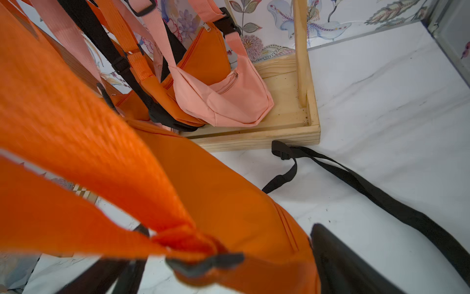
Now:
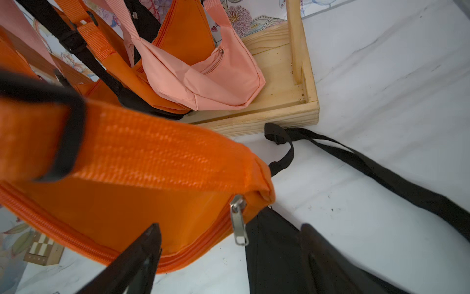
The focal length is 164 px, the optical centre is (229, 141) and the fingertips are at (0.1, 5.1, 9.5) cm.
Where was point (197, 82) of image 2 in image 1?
[218, 102]
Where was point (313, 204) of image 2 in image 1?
[312, 215]
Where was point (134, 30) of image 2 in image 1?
[172, 60]
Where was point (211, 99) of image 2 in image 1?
[228, 117]
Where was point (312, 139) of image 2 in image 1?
[313, 158]
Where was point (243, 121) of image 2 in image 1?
[253, 137]
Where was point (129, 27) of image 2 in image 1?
[168, 58]
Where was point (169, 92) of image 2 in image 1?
[194, 111]
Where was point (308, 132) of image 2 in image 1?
[310, 151]
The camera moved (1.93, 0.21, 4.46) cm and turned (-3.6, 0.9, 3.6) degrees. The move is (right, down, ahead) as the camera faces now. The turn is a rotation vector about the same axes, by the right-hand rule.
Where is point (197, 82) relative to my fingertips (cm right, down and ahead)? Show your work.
Match in image 1: (218, 102)
Lens distortion: small
Corrected for the turn = (218, 102) rotated by (3.6, -0.9, -3.6) degrees = (212, 92)
Disparity in x = 212 - 197 = 15 px
Pixels from centre = 212 - 229 = -17 px
Depth = (focal length * move right - pixels from centre * move ahead) / disparity = (164 * 1.93 - (-17) * 4.46) / 15 = (316.52 - (-75.82)) / 15 = 392.34 / 15 = 26.2 cm
Right of the camera ~ -5.0 cm
Down from the camera ~ -8.8 cm
Offset = (right, down, depth) - fingertips = (-5.0, -8.8, 26.2) - (0.1, 5.1, 9.5) = (-5.1, -13.9, 16.7) cm
Between the fingers? no
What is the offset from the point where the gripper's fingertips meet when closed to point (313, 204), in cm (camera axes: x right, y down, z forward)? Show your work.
Match in image 1: (312, 215)
Lens distortion: small
Corrected for the turn = (312, 215) rotated by (3.6, -0.9, -3.6) degrees = (311, 197)
Disparity in y = 197 - 204 = -7 px, too small to triangulate
Depth ~ 27.3 cm
Right of the camera ~ 14.0 cm
Down from the camera ~ 9.9 cm
Offset = (right, down, depth) - fingertips = (14.0, 9.9, 27.3) - (0.1, 5.1, 9.5) = (13.9, 4.8, 17.8) cm
Between the fingers? no
